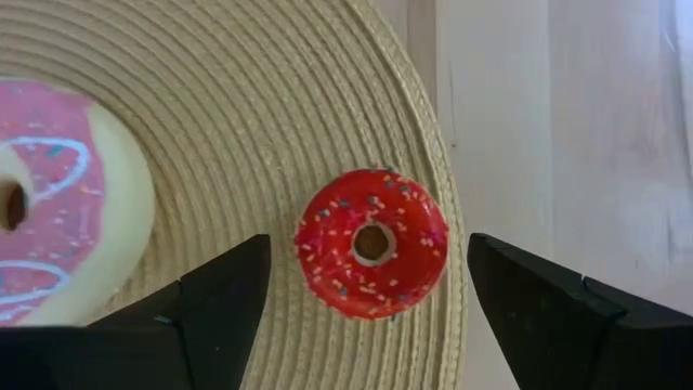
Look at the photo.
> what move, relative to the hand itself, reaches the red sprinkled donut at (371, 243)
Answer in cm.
0.2 cm to the left, 0.0 cm up, 0.6 cm forward
